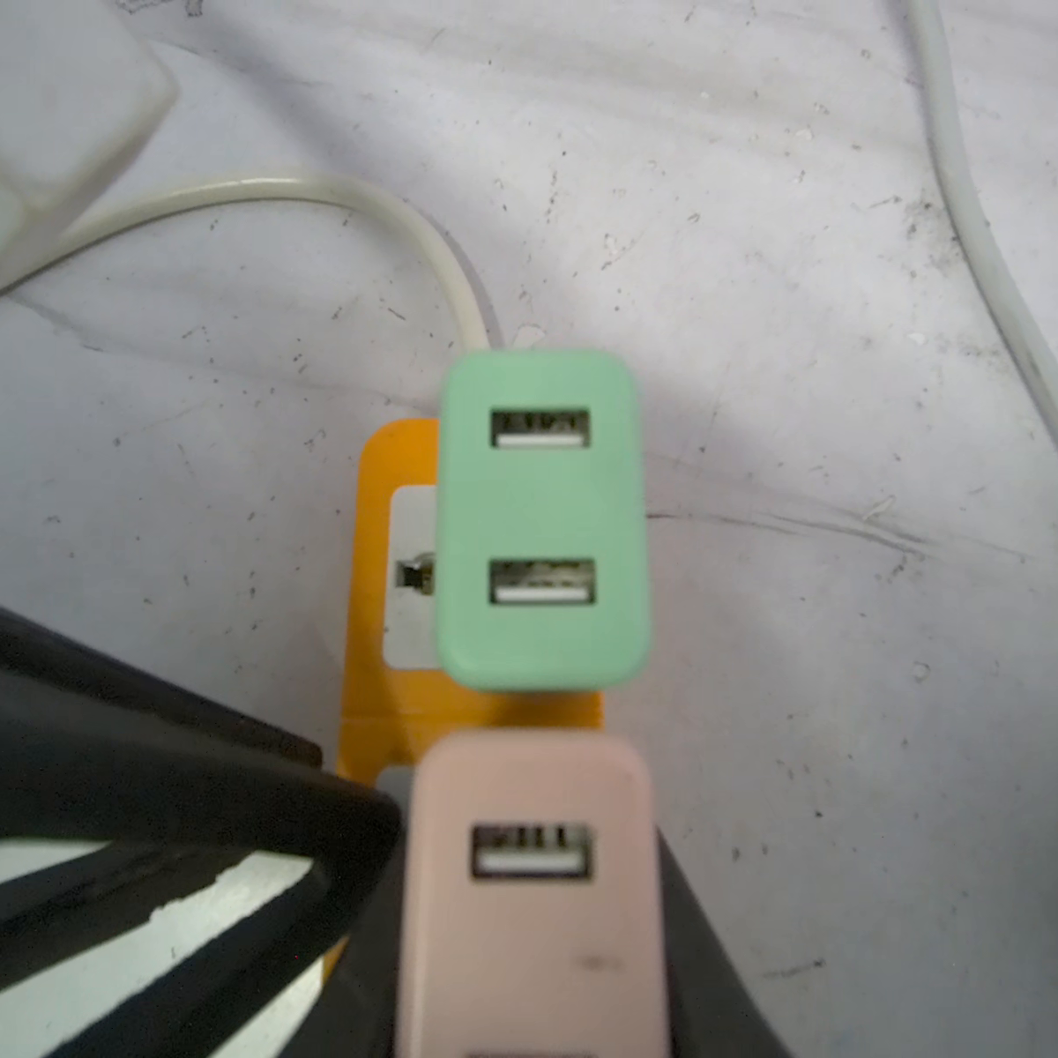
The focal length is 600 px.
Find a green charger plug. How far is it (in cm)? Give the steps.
Location: (543, 597)
Opposite edges: (542, 351), (542, 689)
Apparent size = 689 - 351 = 338 px
Real size: about 3.9 cm
Depth = focal length * real size / apparent size = 600 * 3.9 / 338 = 6.9 cm
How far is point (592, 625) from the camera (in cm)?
6.8
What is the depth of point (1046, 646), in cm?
14.1
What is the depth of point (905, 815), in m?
0.132
